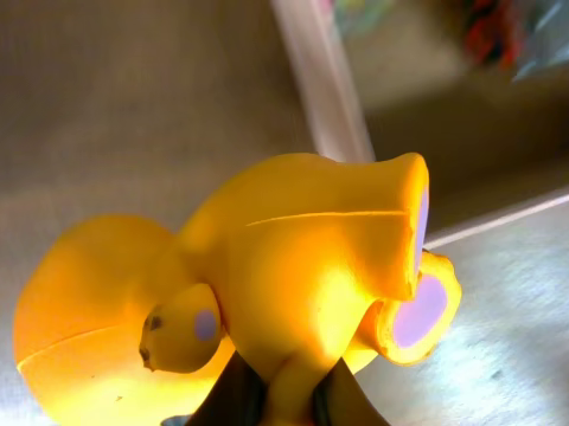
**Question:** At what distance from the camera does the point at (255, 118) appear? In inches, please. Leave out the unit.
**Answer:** 10.4

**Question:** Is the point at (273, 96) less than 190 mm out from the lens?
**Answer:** no

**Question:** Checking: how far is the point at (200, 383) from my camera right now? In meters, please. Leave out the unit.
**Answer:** 0.095

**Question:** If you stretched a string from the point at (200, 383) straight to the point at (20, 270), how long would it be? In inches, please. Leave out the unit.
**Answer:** 9.2

